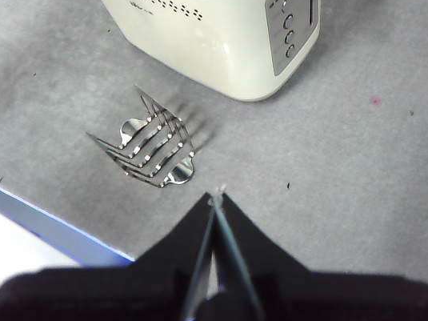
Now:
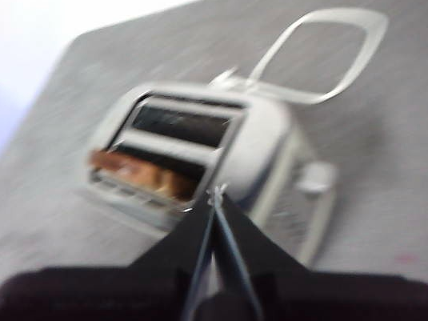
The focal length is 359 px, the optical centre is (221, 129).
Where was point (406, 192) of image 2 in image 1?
[388, 48]
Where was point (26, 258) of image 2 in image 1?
out of view
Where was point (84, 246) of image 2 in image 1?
[34, 42]
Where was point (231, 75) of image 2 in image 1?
out of view
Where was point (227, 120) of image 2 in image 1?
out of view
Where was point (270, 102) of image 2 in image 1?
out of view
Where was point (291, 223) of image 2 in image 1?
[284, 24]
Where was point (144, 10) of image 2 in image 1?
out of view
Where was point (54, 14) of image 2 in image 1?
out of view
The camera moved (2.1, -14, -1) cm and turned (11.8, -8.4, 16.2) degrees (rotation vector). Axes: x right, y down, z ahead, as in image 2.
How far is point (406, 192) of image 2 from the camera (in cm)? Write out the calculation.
Same point in image 1: (388, 48)
Lens distortion: small
Corrected for the turn = (388, 48) rotated by (-11.8, 8.4, -16.2) degrees = (427, 67)
Shift in y = 67 - 192 = -125 px
Pixels from centre = 67 - 129 = -62 px
Depth = (focal length * move down - pixels from centre * move ahead) / shift = (359 * (-14) - (-62) * (-1)) / (-125) = (-5026 - 62) / (-125) = -5088 / (-125) = 40.7 cm
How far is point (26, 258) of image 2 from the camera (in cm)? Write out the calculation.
Same point in image 1: out of view, so can't triangulate
Depth by eye ~ 65.9 cm
